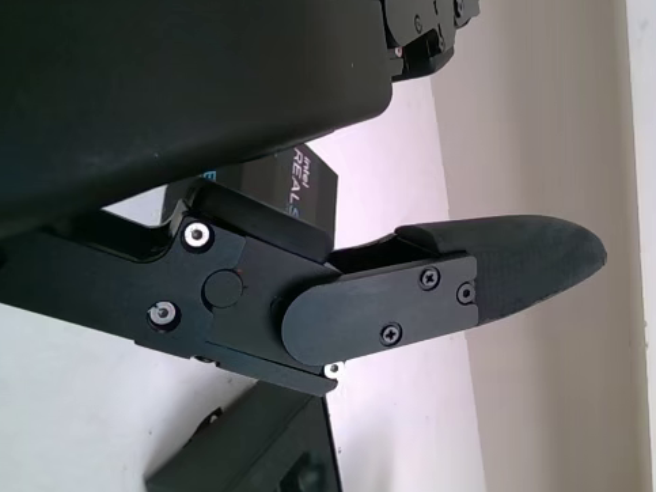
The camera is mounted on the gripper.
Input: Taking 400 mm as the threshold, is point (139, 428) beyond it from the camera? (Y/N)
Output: N
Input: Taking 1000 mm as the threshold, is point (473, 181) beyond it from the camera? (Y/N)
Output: N
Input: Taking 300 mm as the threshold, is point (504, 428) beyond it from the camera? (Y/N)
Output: Y
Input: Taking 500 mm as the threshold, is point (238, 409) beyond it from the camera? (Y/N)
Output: N
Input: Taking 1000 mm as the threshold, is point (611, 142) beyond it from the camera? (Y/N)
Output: N
